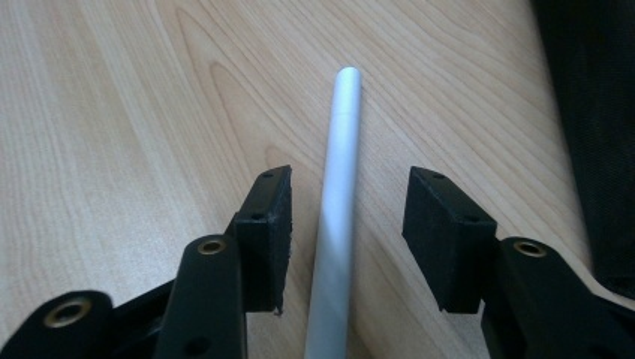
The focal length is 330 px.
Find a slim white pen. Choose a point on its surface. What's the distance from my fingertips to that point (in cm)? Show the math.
Where the fingertips would meet: pixel (342, 198), depth ≈ 11.2 cm
Slim white pen: pixel (337, 202), depth ≈ 11.9 cm
Forward = object depth - fingertip depth = 11.9 - 11.2 = 0.7 cm
Right of the fingertips ≈ -0.1 cm
Down from the fingertips ≈ 0.2 cm
Distance = √(forward² + right² + down²) = √(0.7² + (-0.1)² + 0.2²) = 0.7 cm
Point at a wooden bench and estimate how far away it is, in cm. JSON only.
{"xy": [113, 112], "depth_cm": 14.7}
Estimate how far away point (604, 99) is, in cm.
11.6
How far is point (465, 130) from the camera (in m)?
0.146
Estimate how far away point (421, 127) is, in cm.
14.6
